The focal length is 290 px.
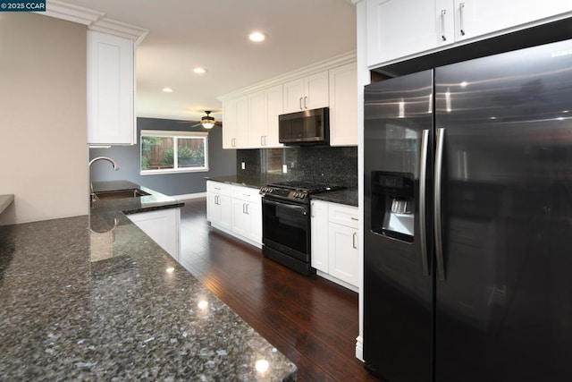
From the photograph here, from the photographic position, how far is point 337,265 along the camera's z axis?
2879mm

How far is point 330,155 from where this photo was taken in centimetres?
366

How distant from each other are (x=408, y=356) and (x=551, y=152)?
1129 millimetres

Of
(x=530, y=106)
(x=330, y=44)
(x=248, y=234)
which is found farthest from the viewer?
(x=248, y=234)

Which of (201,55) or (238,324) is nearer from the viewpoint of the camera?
(238,324)

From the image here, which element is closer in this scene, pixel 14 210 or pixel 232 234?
pixel 14 210

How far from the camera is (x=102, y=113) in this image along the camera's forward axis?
2184 millimetres

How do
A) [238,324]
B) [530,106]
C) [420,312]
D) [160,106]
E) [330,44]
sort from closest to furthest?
[238,324] → [530,106] → [420,312] → [330,44] → [160,106]

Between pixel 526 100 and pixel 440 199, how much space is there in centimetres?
48

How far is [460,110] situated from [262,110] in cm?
331

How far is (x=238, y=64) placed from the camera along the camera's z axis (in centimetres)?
329

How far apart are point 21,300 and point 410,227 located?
162cm

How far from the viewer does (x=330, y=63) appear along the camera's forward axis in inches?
125

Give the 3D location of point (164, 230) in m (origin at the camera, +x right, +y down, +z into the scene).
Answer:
(-1.02, 0.33, 2.47)

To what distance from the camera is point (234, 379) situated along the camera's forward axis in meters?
0.55

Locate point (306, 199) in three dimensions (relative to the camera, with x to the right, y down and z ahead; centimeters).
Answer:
(21, 8, 308)

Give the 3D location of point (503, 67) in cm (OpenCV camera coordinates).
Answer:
(84, -48, 113)

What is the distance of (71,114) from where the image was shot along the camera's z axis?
6.71 feet

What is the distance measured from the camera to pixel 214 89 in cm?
457

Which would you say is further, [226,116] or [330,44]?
[226,116]

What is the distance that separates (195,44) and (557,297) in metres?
2.96

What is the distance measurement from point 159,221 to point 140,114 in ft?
18.4

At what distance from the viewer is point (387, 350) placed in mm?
1608
